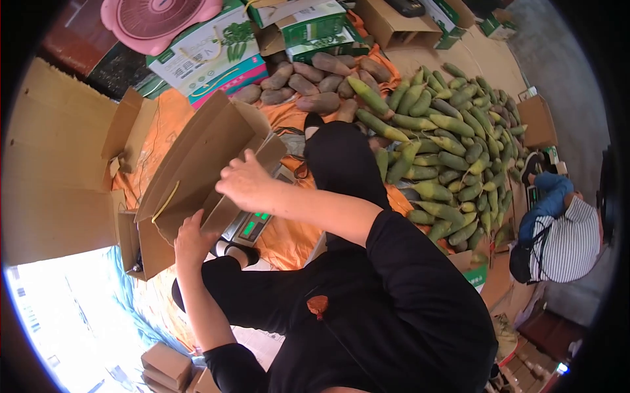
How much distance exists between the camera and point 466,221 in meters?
0.624

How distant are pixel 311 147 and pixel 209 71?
581 mm

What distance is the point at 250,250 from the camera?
0.746 m

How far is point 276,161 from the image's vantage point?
0.489 meters

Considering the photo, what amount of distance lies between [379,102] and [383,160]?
0.219 meters

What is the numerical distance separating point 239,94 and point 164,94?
0.502 metres

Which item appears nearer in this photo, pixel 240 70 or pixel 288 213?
pixel 288 213

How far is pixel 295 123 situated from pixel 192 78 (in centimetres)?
45.6

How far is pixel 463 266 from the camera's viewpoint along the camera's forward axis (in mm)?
736

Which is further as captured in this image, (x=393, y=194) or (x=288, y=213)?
(x=393, y=194)

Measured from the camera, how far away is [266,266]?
2.573 ft

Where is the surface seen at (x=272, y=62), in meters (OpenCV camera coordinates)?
(-0.154, -0.549, 0.689)

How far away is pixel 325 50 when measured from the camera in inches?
26.22

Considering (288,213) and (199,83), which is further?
(199,83)

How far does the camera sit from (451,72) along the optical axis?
729mm

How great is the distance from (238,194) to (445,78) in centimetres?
110.8

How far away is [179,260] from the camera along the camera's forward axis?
0.289 meters

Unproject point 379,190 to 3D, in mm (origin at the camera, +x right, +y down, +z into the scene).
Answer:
(138, -10, 382)

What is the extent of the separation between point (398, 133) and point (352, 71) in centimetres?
34.5

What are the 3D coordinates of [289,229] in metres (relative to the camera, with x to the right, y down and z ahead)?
(-0.076, 0.131, 0.766)

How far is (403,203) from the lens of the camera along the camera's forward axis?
76.7cm
